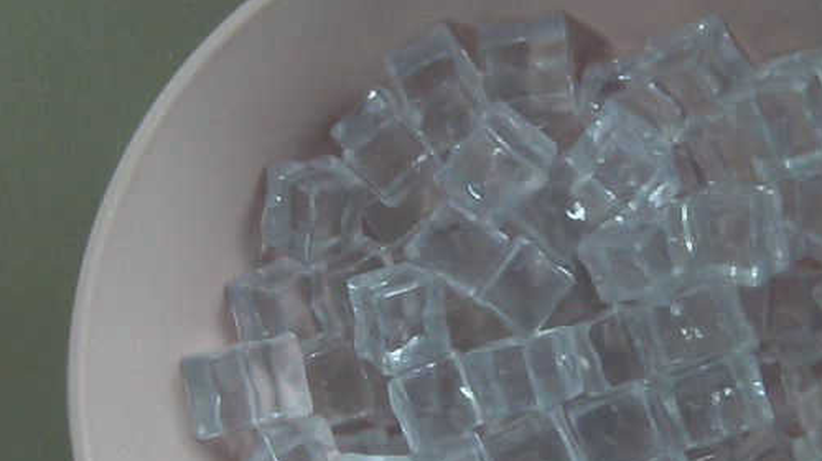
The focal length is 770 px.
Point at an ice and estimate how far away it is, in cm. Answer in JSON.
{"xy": [246, 386], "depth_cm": 19.5}
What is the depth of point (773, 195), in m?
0.190
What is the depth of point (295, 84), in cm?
19.4
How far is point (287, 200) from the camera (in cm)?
20.6
